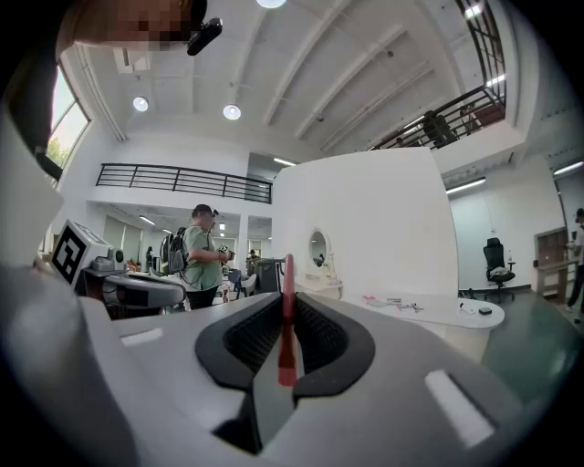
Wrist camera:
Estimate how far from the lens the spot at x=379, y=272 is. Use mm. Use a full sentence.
Looking through the camera, the spot at x=379, y=272 is about 1262 mm away.
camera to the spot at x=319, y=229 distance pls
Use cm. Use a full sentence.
The spot at x=319, y=229 has a depth from the camera of 214.1 cm.
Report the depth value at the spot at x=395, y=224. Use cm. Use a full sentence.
The spot at x=395, y=224 sits 116.0 cm from the camera.
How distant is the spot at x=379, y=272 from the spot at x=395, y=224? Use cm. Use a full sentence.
The direct distance between the spot at x=395, y=224 and the spot at x=379, y=272 works out to 51.4 cm.
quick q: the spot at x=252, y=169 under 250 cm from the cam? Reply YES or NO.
NO
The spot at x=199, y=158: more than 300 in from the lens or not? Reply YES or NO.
NO
